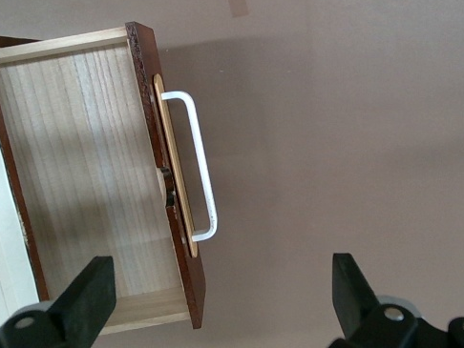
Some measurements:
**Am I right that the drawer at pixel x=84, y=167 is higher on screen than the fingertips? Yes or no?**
Yes

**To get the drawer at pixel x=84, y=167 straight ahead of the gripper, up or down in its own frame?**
Down

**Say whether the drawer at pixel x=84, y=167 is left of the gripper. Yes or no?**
Yes

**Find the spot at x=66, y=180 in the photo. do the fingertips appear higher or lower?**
Lower

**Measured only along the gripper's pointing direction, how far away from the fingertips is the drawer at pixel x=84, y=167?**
About 9.2 inches

